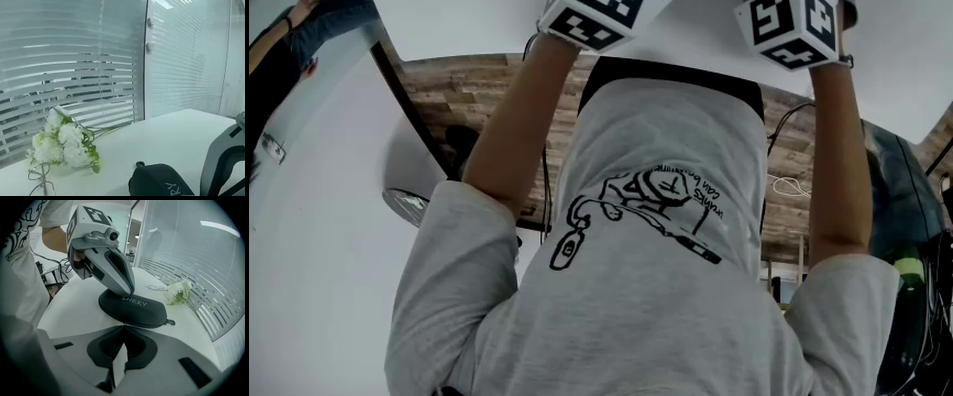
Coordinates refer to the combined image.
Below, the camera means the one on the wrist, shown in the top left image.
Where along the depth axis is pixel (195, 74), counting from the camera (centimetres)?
70.8 cm.
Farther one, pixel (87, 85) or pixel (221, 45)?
It would be pixel (221, 45).
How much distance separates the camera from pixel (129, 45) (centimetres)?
It's about 45.0 cm away.
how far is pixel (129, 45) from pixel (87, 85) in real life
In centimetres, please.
I get 18.8 cm.
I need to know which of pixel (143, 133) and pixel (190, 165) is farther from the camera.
The farther one is pixel (143, 133).
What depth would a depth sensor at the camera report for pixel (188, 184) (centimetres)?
The camera is 15.1 cm from pixel (188, 184).
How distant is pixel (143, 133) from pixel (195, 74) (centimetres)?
It's about 56.4 cm.
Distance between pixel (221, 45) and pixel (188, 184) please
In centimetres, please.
I get 122.9 cm.
